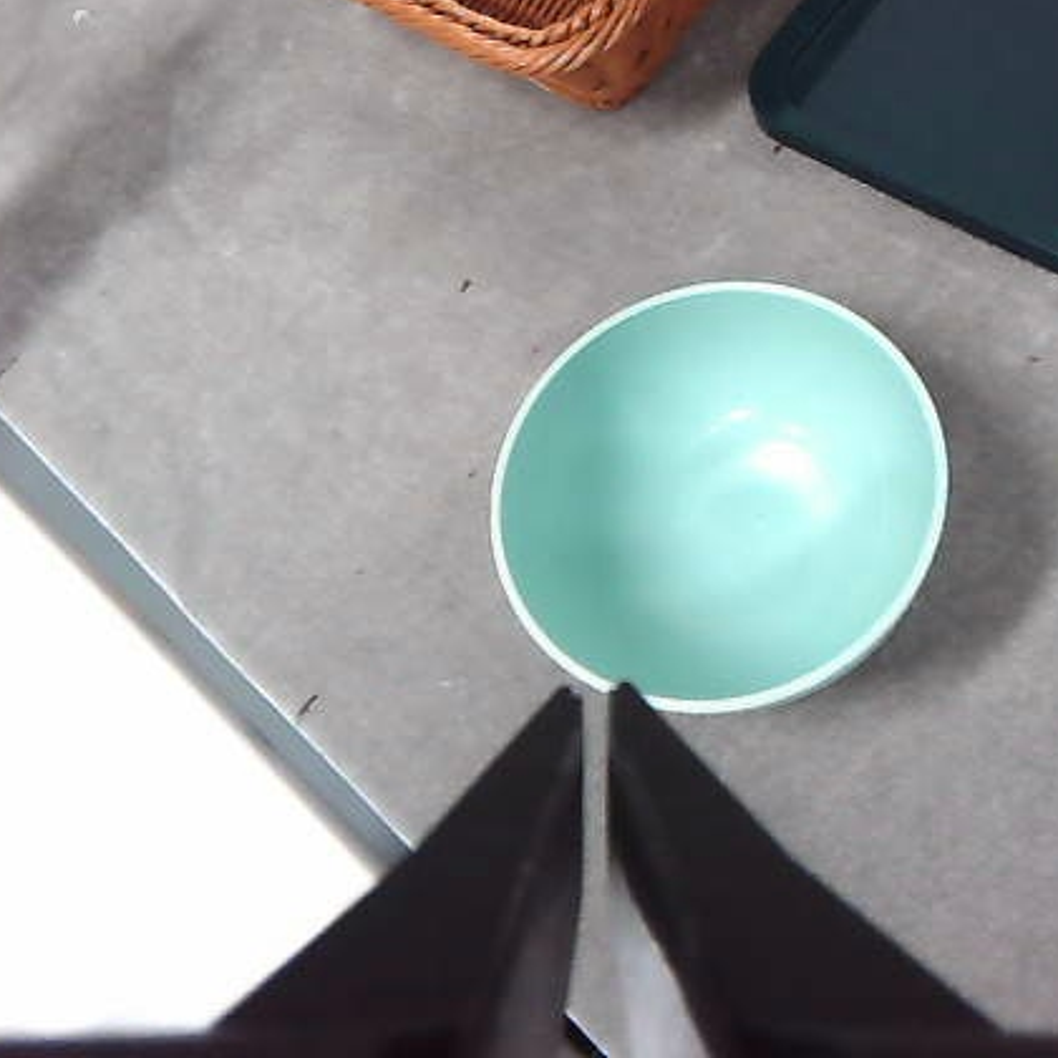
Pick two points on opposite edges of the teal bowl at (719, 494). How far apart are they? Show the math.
True size ~ 11.9 cm
Edges: (492, 497), (945, 497)
Size in the image = 945 - 492 = 453 px
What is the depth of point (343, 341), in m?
0.427
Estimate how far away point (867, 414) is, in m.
0.316
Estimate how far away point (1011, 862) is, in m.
0.285
